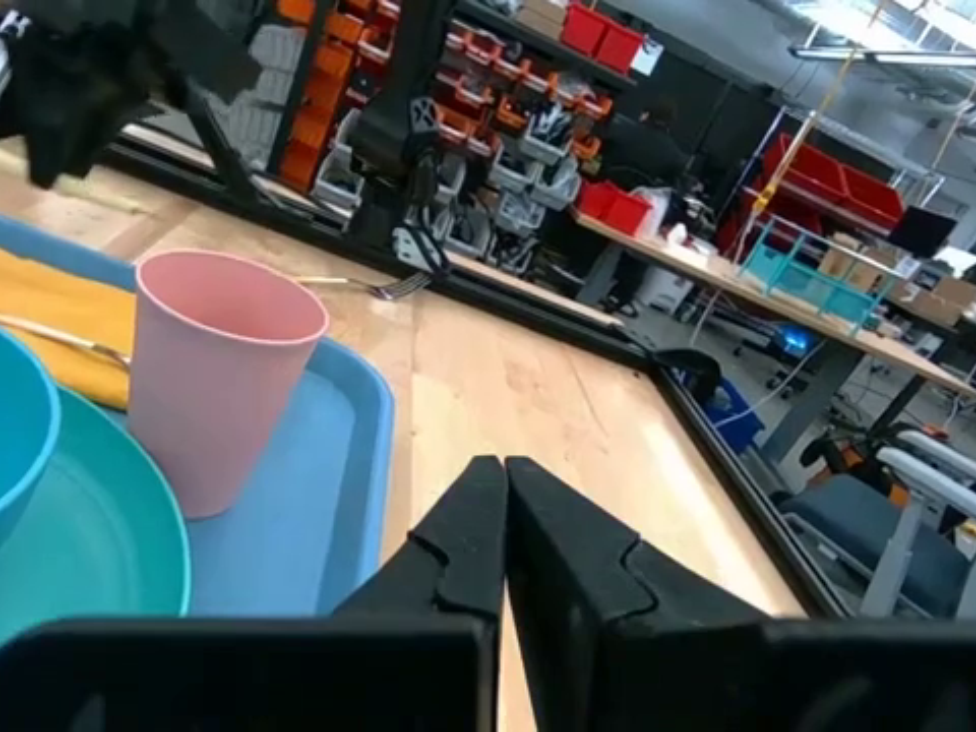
Which direction, right or left, would you tug the yellow napkin @ (21, 287) to get it farther from the middle of the image?
Answer: left
The cup sits toward which compass direction, east or west, if this photo was taken with the camera level and looking south?
Answer: east
